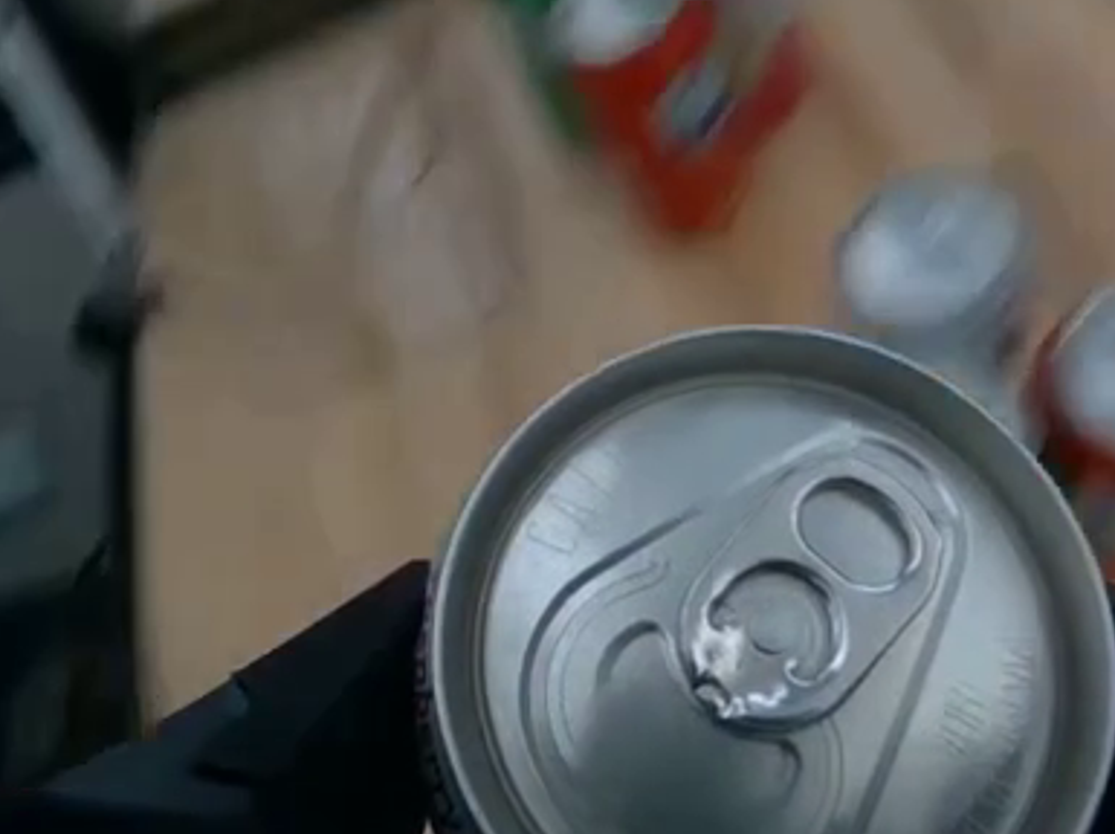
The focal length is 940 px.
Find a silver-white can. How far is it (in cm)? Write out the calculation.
Location: (771, 684)
Endpoints: (427, 638), (1113, 638)
Span in pixels = 1113 - 427 = 686 px
Real span ≈ 5.9 cm
Distance = focal length × real span / span in pixels = 940 × 5.9 / 686 = 8.1 cm
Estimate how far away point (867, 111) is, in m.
0.46
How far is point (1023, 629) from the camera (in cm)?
8.5
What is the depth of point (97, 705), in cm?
39.7
